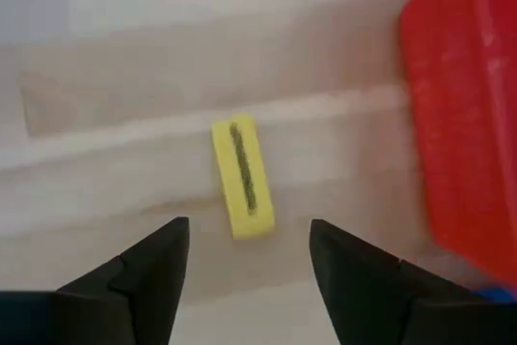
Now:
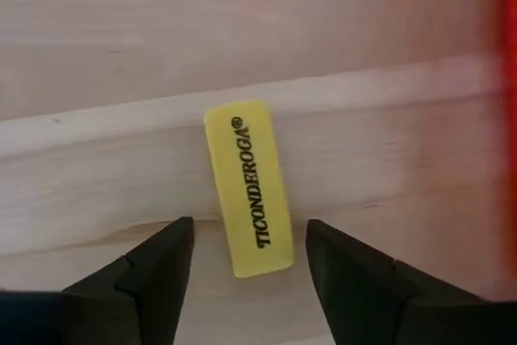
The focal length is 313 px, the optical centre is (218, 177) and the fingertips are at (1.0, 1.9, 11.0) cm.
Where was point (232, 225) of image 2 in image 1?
[231, 201]
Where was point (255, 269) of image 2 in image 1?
[247, 233]
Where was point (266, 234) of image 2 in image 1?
[254, 205]
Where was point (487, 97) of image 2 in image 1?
[401, 111]
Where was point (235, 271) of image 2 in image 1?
[234, 234]
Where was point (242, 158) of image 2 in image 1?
[237, 155]
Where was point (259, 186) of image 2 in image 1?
[249, 173]
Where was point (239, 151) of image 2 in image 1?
[235, 150]
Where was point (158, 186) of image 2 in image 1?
[179, 174]
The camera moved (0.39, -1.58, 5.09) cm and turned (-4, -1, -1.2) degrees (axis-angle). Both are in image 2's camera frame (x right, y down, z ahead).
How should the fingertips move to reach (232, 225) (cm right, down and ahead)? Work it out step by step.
In image 1: (231, 201)
Lens distortion: small
With the camera's turn undone = (231, 201) rotated by (4, 1, 1.2) degrees = (236, 179)
Shift in y = 179 − 225 = -46 px
Pixels from centre = 179 − 177 = 2 px
Depth = (focal length × move down − pixels from centre × move ahead) / shift = (313 × (-1.58) − 2 × 5.09) / (-46) = (-494.54 − 10.18) / (-46) = -504.72 / (-46) = 11.0 cm
Right of the camera = (x − centre x) × depth / focal length = (232 − 218) × 11.0 / 313 = 0.5 cm
Down from the camera = (y − centre y) × depth / focal length = (225 − 177) × 11.0 / 313 = 1.7 cm
From the fingertips = (right, down, depth) − fingertips = (0.5, 1.7, 11.0) − (1.0, 1.9, 11.0) = (-0.5, -0.2, 0.0) cm
Between the fingers? yes
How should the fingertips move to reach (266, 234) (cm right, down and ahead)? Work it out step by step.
In image 1: (254, 205)
Lens distortion: small
With the camera's turn undone = (254, 205) rotated by (4, 1, 1.2) degrees = (259, 184)
Shift in y = 184 − 234 = -50 px
Pixels from centre = 184 − 177 = 7 px
Depth = (focal length × move down − pixels from centre × move ahead) / shift = (313 × (-1.58) − 7 × 5.09) / (-50) = (-494.54 − 35.63) / (-50) = -530.17 / (-50) = 10.6 cm
Right of the camera = (x − centre x) × depth / focal length = (266 − 218) × 10.6 / 313 = 1.6 cm
Down from the camera = (y − centre y) × depth / focal length = (234 − 177) × 10.6 / 313 = 1.9 cm
From the fingertips = (right, down, depth) − fingertips = (1.6, 1.9, 10.6) − (1.0, 1.9, 11.0) = (0.6, 0.0, -0.4) cm
Between the fingers? yes
